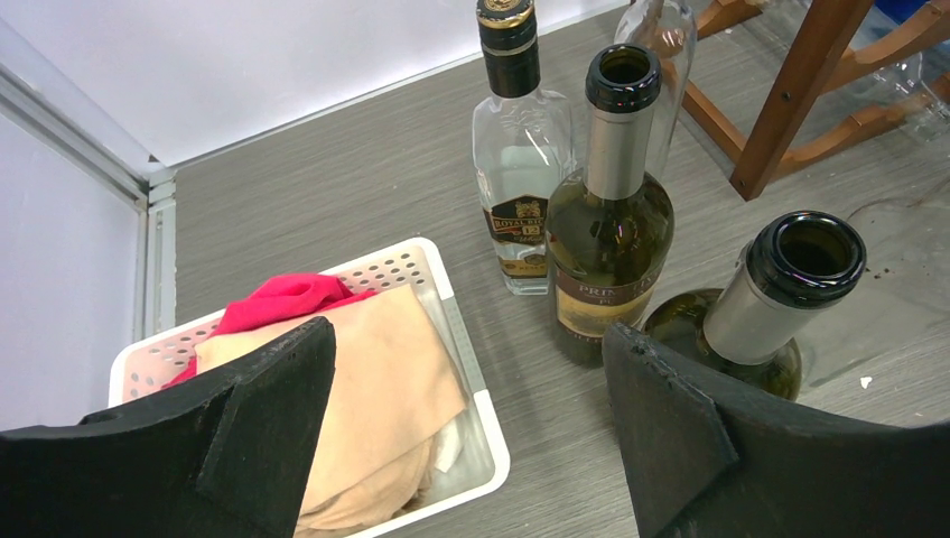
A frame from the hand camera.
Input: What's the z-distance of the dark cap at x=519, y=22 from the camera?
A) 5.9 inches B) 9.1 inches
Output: B) 9.1 inches
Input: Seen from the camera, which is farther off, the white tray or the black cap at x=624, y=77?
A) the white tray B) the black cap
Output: A) the white tray
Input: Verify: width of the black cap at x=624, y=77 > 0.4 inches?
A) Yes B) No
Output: A) Yes
